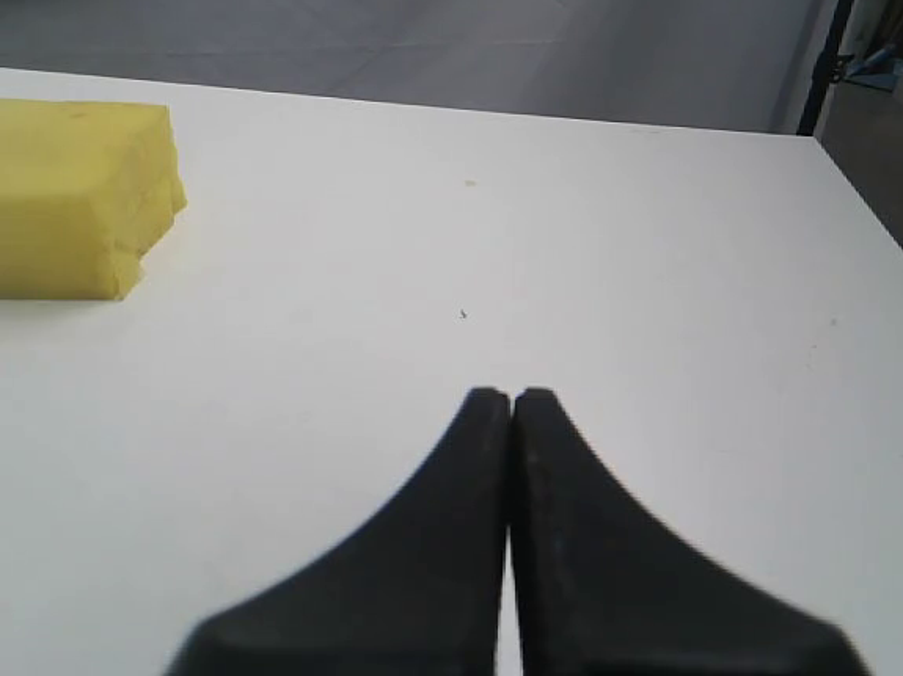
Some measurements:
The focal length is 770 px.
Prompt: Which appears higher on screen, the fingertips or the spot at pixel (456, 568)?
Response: the fingertips

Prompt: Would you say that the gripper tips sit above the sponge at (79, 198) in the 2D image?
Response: no

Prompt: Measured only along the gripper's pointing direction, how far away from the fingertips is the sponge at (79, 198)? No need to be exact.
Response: 0.27 m

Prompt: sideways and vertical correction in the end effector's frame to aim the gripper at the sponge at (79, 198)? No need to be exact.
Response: left by 0.20 m, down by 0.03 m

